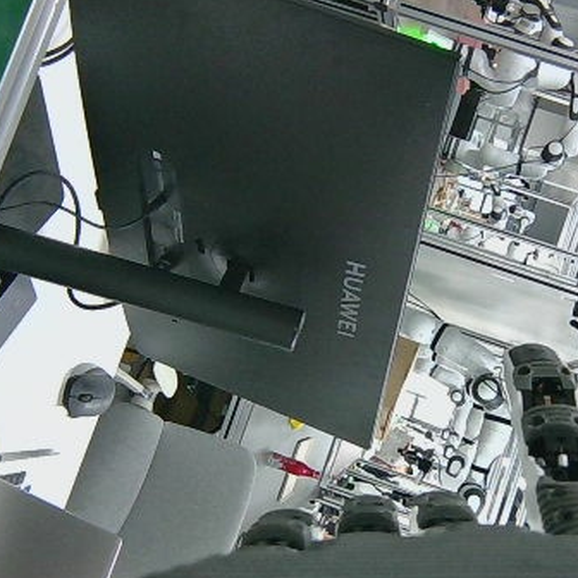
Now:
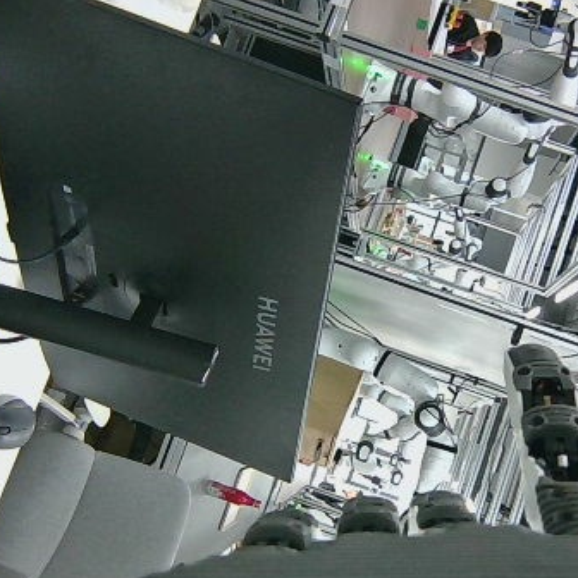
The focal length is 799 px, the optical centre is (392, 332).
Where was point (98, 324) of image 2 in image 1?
[188, 289]
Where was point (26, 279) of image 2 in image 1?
[113, 245]
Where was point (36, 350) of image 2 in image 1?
[120, 317]
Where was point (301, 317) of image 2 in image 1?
[388, 282]
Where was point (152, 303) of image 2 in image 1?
[239, 269]
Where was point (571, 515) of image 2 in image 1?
on the gripper
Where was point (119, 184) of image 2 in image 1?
[210, 150]
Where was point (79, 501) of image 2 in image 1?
[149, 469]
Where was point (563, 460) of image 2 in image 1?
on the gripper
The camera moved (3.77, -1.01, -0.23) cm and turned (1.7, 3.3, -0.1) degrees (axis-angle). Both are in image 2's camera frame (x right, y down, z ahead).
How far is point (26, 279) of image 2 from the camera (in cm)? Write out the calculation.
Match in image 1: (113, 245)
Lens distortion: small
With the camera's turn undone = (113, 245) rotated by (-1.7, -3.3, 0.1) degrees = (61, 267)
Disparity in x = 61 - 26 = 35 px
Pixels from centre = 61 - 392 = -331 px
Depth = (focal length × move right - pixels from centre × move ahead) / disparity = (799 × 3.77 - (-331) × (-0.23)) / 35 = (3012.23 - 76.13) / 35 = 2936.1 / 35 = 83.9 cm
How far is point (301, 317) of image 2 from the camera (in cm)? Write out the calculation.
Match in image 1: (388, 282)
Lens distortion: small
With the camera's turn undone = (388, 282) rotated by (-1.7, -3.3, 0.1) degrees = (342, 306)
Disparity in x = 342 - 301 = 41 px
Pixels from centre = 342 - 392 = -50 px
Depth = (focal length × move right - pixels from centre × move ahead) / disparity = (799 × 3.77 - (-50) × (-0.23)) / 41 = (3012.23 - 11.5) / 41 = 3000.73 / 41 = 73.2 cm
